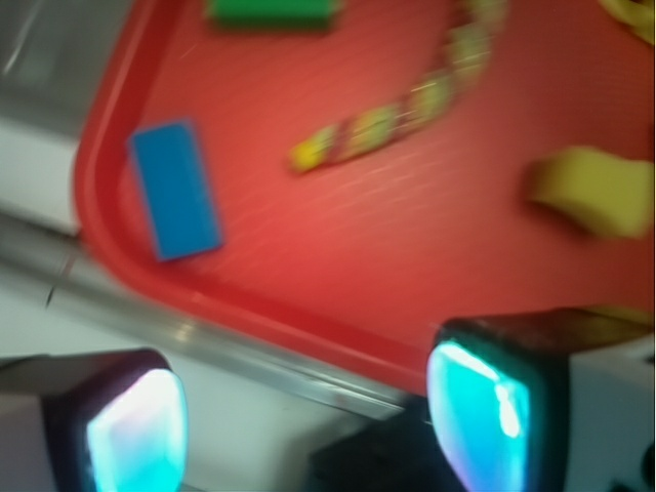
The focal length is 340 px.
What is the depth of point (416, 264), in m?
0.183
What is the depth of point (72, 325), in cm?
17.4
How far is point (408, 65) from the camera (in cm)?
18.2
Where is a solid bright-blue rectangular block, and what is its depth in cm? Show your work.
Position in the image: (165, 151)
Opposite edges: (146, 198), (206, 182)
Size in pixels = √((206 − 146)² + (198 − 182)²) = 62 px
Actual size ≈ 3.0 cm
Depth = focal length × actual size ÷ size in pixels = 340 × 3.0 ÷ 62 = 16.5 cm
